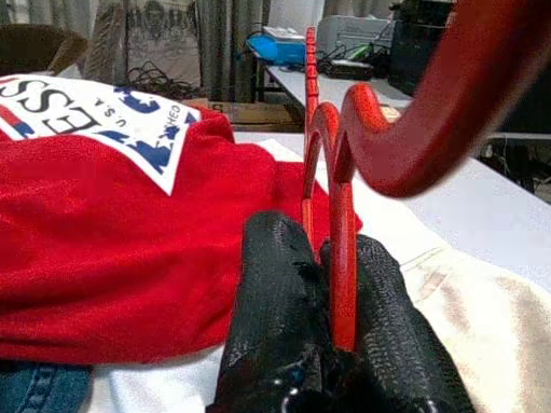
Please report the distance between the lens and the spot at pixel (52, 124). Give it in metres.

Around 0.318 metres.

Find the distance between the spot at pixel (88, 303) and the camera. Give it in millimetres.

Around 192 millimetres.

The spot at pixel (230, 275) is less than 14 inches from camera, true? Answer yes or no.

Yes.

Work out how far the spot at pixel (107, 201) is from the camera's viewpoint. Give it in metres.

Around 0.239 metres.

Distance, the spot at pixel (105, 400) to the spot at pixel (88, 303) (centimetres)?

Around 4.7 centimetres.

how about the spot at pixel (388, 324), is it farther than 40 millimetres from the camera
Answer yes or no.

Yes.

